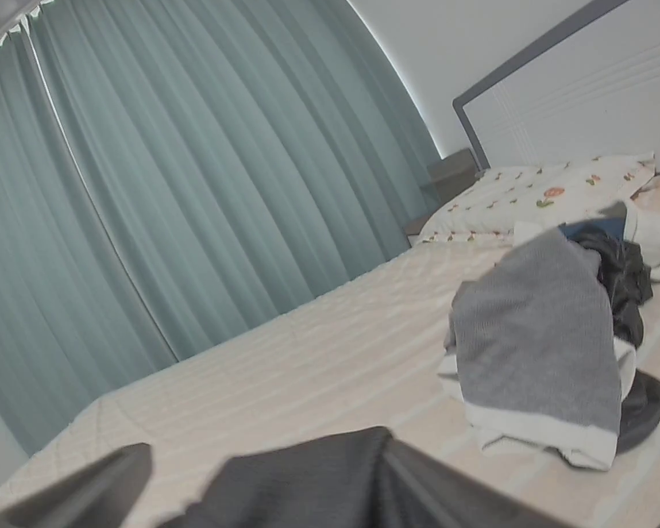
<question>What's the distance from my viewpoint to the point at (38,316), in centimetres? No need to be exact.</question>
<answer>Somewhere near 118 cm.</answer>
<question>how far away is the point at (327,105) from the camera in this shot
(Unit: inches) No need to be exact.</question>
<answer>Its depth is about 56 in.</answer>
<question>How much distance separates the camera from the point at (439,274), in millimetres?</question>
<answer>It's about 768 mm away.</answer>
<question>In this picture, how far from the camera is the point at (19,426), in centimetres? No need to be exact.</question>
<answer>About 116 cm.</answer>
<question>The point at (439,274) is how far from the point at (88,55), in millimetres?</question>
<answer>approx 2022 mm</answer>
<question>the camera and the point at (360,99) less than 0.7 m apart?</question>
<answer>no</answer>
